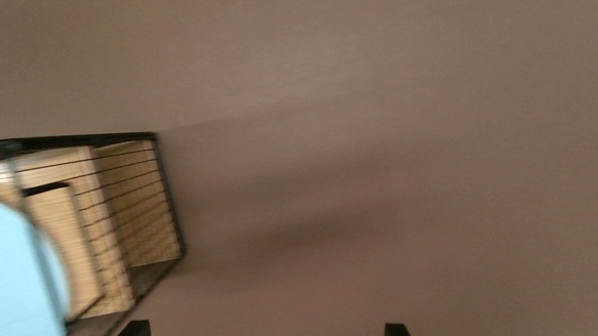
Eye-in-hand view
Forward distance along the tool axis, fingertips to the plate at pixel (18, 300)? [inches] 7 inches.
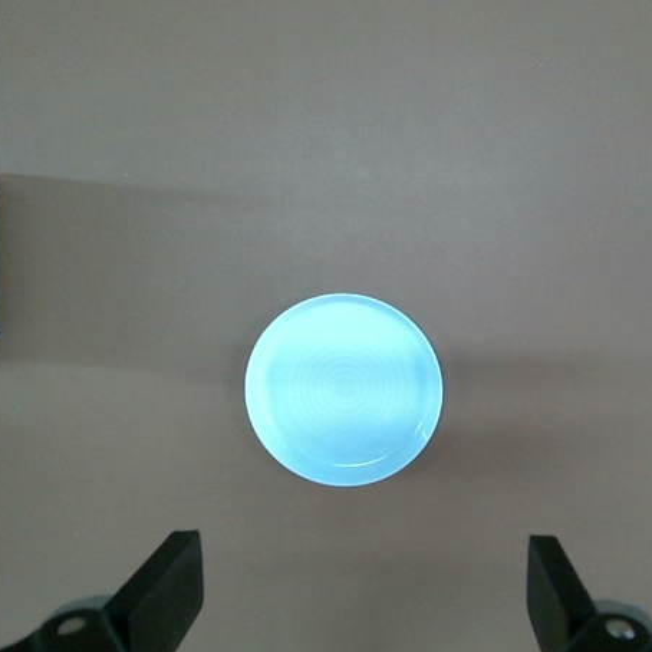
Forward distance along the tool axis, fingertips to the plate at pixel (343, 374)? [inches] 15 inches.
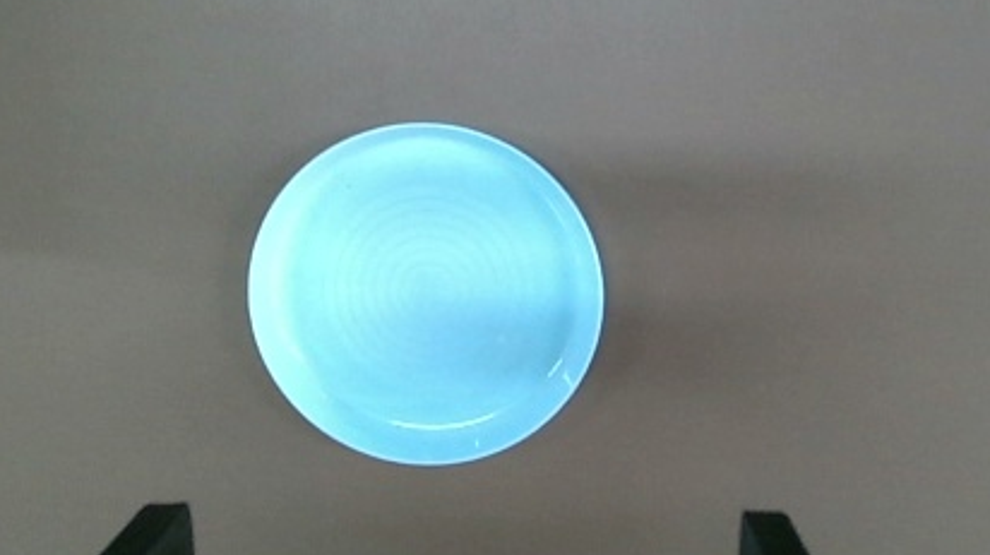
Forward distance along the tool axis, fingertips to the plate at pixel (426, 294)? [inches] 13 inches.
